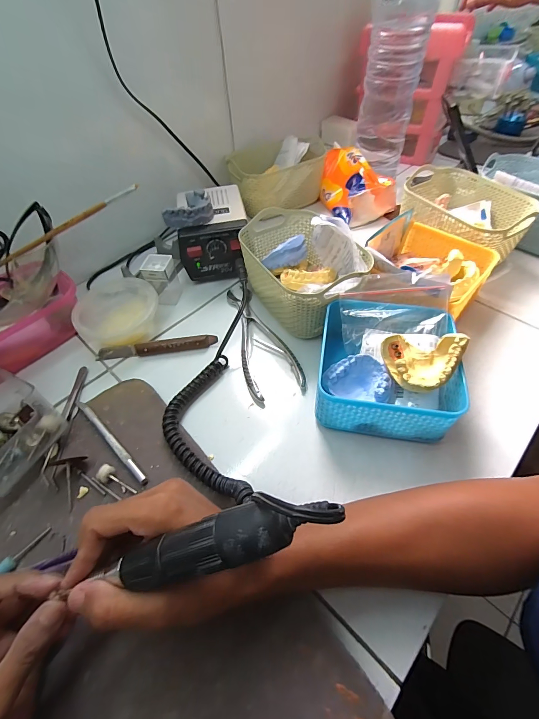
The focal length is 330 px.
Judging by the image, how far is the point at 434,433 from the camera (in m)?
0.307

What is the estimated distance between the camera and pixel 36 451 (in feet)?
1.052

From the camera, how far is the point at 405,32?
45.7cm

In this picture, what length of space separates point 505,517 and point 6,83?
2.188ft

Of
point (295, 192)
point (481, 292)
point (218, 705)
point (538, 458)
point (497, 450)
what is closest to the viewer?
point (218, 705)

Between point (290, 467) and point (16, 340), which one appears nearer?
point (290, 467)

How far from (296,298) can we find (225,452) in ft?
0.584

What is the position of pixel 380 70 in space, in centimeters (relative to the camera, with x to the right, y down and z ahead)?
(16.8, -43.7, 49.4)

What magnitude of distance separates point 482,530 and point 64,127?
664 millimetres

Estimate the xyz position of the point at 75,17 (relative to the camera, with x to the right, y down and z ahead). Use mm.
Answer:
(-244, -429, 410)

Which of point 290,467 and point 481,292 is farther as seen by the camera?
point 481,292

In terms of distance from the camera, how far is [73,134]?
1.549ft

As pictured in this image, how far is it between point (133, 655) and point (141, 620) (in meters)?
0.089

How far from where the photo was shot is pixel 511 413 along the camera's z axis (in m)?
0.339

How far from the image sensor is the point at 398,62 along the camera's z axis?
0.481 meters

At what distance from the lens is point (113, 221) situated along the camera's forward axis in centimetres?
55.4

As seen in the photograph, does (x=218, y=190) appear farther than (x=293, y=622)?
Yes

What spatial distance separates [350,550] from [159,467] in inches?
7.54

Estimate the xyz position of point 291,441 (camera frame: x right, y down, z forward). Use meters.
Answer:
(0.023, 0.084, 0.336)

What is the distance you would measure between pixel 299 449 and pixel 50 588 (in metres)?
0.217

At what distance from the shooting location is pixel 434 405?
0.319 m

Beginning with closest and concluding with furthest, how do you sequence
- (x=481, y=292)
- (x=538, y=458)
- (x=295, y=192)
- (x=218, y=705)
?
(x=218, y=705)
(x=481, y=292)
(x=295, y=192)
(x=538, y=458)

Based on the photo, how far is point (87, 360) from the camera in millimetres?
410
